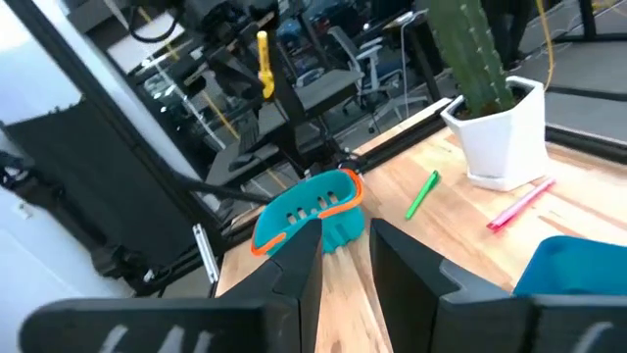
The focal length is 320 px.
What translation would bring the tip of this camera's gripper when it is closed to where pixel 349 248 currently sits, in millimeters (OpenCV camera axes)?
(46, 118, 492)

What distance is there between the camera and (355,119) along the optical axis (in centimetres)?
364.2

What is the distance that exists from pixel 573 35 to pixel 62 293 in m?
5.042

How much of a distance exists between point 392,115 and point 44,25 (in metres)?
3.116

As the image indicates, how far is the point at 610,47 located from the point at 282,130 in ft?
9.155

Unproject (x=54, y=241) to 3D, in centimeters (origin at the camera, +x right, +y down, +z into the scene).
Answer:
(-223.9, 55.3, 265.2)

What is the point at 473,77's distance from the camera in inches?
18.49

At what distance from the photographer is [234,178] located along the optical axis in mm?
1232

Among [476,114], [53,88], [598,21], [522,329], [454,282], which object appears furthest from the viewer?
[53,88]

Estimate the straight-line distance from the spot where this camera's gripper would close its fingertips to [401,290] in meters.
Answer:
0.035

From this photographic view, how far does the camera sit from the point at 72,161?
279.4 centimetres

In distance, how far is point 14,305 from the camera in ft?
8.748

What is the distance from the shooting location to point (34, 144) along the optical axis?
2662mm

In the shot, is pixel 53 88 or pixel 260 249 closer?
pixel 260 249

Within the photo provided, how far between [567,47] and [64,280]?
476.7cm

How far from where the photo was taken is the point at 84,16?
311.2 cm

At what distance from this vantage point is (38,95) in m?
2.929

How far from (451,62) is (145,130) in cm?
358.9

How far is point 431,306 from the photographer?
0.061m

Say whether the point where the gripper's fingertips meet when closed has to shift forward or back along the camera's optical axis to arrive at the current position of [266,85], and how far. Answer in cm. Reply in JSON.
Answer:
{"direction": "forward", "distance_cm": 38.9}

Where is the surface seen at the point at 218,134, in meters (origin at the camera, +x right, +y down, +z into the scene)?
(-1.179, -0.484, 3.725)

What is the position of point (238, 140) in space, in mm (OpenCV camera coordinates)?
(-424, -185, 1666)

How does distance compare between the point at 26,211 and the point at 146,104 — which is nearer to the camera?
the point at 26,211

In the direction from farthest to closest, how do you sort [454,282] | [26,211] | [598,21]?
[598,21] → [26,211] → [454,282]

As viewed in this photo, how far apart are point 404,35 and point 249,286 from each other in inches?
113.57

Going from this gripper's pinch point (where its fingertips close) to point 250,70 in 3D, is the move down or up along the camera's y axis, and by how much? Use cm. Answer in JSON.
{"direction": "up", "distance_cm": 17.7}

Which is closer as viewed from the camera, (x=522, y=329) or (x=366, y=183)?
(x=522, y=329)
